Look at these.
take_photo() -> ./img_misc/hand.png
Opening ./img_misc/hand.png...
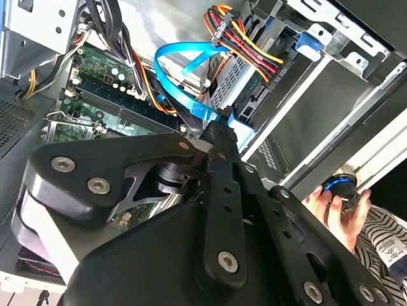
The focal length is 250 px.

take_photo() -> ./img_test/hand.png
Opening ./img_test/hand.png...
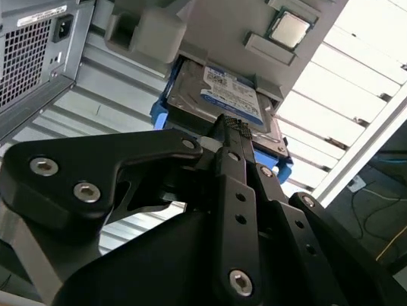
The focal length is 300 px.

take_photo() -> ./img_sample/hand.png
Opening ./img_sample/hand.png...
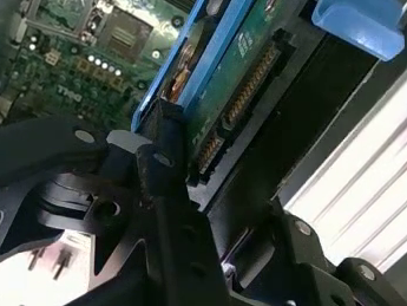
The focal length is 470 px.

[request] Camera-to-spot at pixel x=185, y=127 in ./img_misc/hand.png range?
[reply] 13.6 inches
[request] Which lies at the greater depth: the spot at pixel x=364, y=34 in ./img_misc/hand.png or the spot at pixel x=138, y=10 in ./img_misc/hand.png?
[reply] The spot at pixel x=138, y=10 in ./img_misc/hand.png
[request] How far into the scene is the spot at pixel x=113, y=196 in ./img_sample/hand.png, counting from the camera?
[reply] 4.4 inches
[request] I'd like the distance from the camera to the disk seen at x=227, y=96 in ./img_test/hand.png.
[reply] 10.7 inches
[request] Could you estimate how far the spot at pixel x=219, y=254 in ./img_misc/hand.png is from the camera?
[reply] 2.5 inches
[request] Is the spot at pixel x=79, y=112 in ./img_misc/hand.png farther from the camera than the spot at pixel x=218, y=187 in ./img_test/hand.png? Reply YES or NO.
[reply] YES
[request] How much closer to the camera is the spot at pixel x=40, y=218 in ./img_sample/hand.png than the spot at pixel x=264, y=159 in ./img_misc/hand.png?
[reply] 6.3 inches
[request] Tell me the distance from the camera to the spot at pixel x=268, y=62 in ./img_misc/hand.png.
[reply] 6.7 inches
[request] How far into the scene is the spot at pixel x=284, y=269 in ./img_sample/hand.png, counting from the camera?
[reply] 4.5 inches
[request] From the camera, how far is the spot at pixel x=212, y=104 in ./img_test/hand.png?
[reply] 9.5 inches
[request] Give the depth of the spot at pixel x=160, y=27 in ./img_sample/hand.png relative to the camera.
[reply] 17.8 inches
